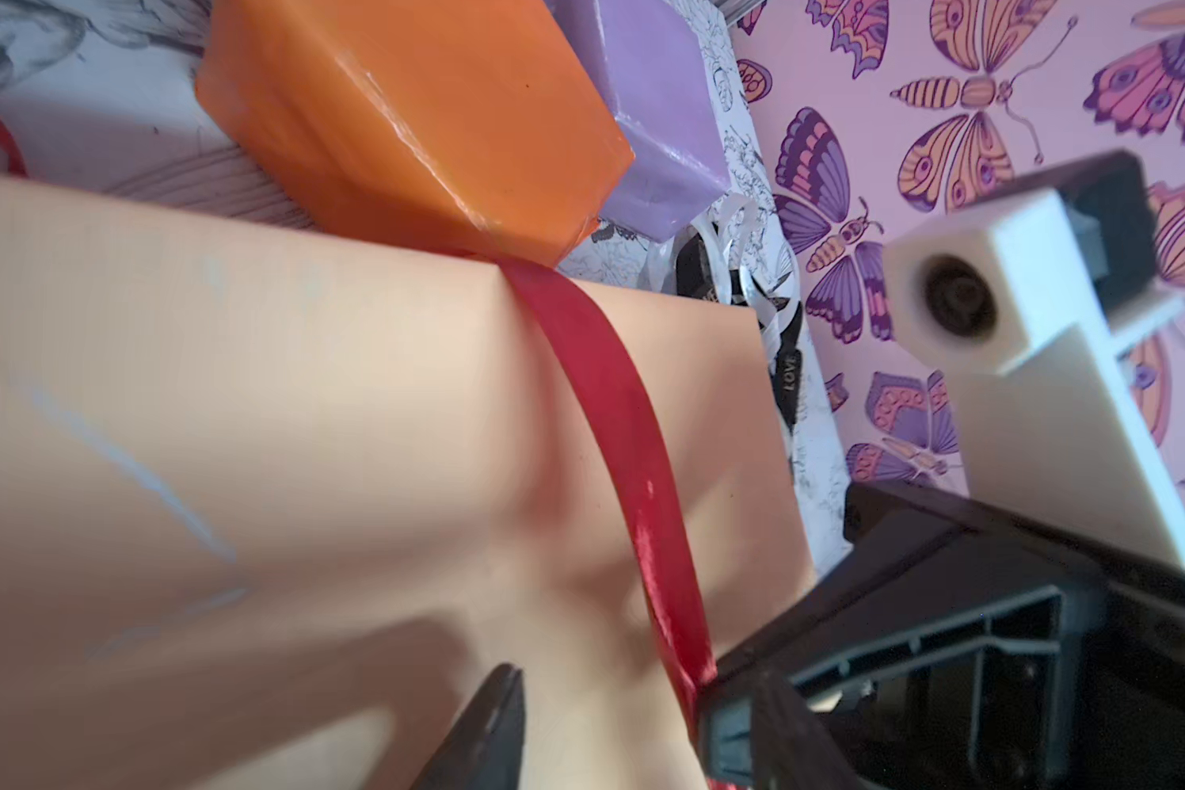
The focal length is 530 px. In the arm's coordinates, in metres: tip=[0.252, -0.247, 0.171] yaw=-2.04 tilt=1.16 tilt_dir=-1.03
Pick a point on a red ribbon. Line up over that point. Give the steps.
Red ribbon: at (590, 350)
Spot straight below the gripper: (542, 690)
Gap right in the picture ≈ -0.005 m, ignoring height (the point only appears right of the landing spot because of the viewpoint)
Gap up in the picture ≈ 0.068 m
Picture right, in the arm's axes = (cos(yaw), sin(yaw)) = (cos(-2.04), sin(-2.04)) = (-0.452, -0.892)
Picture up, in the arm's axes = (-sin(yaw), cos(yaw)) = (0.892, -0.452)
Move = gap right · picture right + gap up · picture up = -0.005 · (-0.452, -0.892) + 0.068 · (0.892, -0.452) = (0.063, -0.026) m
Target = tip + move = (0.252, -0.247) + (0.063, -0.026) = (0.315, -0.273) m
Length of the move = √(0.063² + (-0.026)²) = 0.068 m
Lined up already (within 0.02 m)? 0.068 ≥ 0.02, so no
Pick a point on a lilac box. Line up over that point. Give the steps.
Lilac box: at (632, 40)
Spot straight below the gripper: (542, 690)
Gap right in the picture ≈ 0.081 m
Gap up in the picture ≈ 0.331 m
Picture right, in the arm's axes = (cos(yaw), sin(yaw)) = (cos(-2.04), sin(-2.04)) = (-0.452, -0.892)
Picture up, in the arm's axes = (-sin(yaw), cos(yaw)) = (0.892, -0.452)
Move = gap right · picture right + gap up · picture up = 0.081 · (-0.452, -0.892) + 0.331 · (0.892, -0.452) = (0.259, -0.222) m
Target = tip + move = (0.252, -0.247) + (0.259, -0.222) = (0.511, -0.469) m
Length of the move = √(0.259² + (-0.222)²) = 0.341 m
Lined up already (within 0.02 m)? 0.341 ≥ 0.02, so no
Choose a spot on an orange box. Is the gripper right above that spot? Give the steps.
Orange box: at (394, 76)
Spot straight below the gripper: (542, 690)
Gap right in the picture ≈ -0.040 m
Gap up in the picture ≈ 0.180 m
Picture right, in the arm's axes = (cos(yaw), sin(yaw)) = (cos(-2.04), sin(-2.04)) = (-0.452, -0.892)
Picture up, in the arm's axes = (-sin(yaw), cos(yaw)) = (0.892, -0.452)
Move = gap right · picture right + gap up · picture up = -0.040 · (-0.452, -0.892) + 0.180 · (0.892, -0.452) = (0.179, -0.046) m
Target = tip + move = (0.252, -0.247) + (0.179, -0.046) = (0.431, -0.293) m
Length of the move = √(0.179² + (-0.046)²) = 0.185 m
Lined up (within 0.02 m)? 0.185 ≥ 0.02, so no
